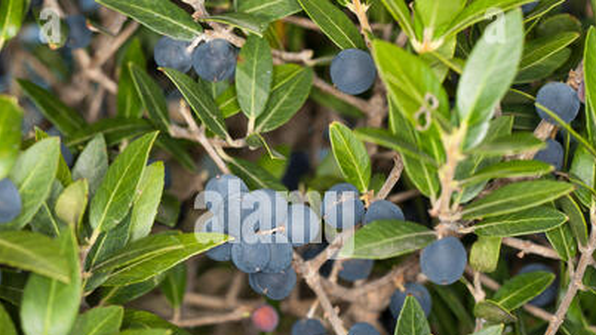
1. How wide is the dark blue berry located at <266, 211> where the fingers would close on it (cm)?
0.9 cm
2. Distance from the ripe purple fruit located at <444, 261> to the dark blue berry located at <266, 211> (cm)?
3.6 cm
